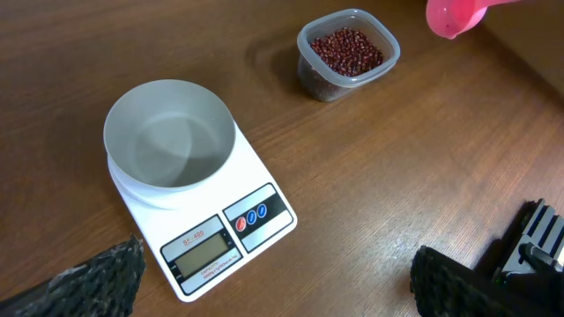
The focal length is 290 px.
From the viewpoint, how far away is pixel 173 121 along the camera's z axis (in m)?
0.323

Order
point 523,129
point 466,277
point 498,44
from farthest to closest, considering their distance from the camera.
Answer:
point 498,44 → point 523,129 → point 466,277

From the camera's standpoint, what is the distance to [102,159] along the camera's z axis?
328mm

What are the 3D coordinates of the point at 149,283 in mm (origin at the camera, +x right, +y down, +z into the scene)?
(-136, 126, 289)

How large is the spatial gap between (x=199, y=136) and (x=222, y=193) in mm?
69

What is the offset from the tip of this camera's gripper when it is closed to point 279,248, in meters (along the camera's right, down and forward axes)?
(-0.002, 0.073, 0.245)

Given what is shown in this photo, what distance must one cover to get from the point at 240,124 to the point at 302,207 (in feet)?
0.463

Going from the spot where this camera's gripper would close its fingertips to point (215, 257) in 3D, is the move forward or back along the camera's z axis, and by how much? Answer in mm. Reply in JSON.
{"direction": "forward", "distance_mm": 205}

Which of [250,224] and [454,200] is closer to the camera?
[250,224]

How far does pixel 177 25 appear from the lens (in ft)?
1.451

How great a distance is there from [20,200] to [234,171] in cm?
21.9

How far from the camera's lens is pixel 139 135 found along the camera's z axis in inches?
12.04

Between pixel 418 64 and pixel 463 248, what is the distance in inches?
13.85

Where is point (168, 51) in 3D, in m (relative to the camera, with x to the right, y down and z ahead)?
(-0.166, -0.157, 0.416)

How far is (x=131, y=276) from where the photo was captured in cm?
8.9

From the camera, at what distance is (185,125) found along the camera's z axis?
1.069 feet

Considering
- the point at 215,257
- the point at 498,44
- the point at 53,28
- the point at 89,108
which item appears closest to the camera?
the point at 215,257

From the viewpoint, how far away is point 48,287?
6.4 centimetres

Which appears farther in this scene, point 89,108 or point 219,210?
point 89,108

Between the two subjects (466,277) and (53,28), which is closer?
(466,277)

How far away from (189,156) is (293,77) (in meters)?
0.230

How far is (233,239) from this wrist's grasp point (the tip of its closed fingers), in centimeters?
23.0

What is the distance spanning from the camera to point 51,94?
34.4 cm

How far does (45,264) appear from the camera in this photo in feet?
0.895

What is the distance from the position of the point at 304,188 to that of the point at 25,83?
0.366 metres

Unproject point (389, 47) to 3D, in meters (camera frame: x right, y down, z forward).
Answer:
(0.171, -0.177, 0.453)

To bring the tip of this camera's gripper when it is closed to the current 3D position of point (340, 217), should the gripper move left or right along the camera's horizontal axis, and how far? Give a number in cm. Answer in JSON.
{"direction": "right", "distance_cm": 7.8}
